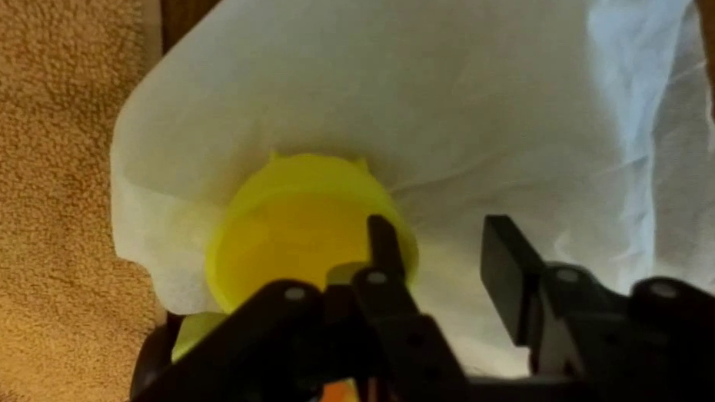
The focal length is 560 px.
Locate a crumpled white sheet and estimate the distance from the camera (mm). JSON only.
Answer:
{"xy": [443, 67], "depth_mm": 158}

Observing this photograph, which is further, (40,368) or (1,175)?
(40,368)

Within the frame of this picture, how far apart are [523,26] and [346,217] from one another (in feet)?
0.236

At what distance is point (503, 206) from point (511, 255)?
3.9cm

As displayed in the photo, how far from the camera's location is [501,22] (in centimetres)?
14.8

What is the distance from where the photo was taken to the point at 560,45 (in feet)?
0.489

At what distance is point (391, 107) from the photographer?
16.5 centimetres

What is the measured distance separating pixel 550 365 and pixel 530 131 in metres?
0.073

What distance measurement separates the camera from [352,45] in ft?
0.507

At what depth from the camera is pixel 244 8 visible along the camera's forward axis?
148mm

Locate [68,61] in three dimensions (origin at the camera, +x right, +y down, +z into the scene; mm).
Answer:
(-83, -40, 158)

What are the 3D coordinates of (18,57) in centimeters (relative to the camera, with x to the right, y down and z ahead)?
(-9.6, -4.1, 15.6)

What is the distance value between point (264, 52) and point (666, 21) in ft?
0.353

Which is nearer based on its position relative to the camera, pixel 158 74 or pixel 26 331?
pixel 158 74

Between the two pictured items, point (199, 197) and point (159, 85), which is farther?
point (199, 197)

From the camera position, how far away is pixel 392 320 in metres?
0.105

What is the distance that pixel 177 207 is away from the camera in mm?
182

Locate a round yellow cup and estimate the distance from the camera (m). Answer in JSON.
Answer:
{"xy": [286, 237], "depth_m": 0.168}

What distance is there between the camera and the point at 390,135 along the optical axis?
0.171 m
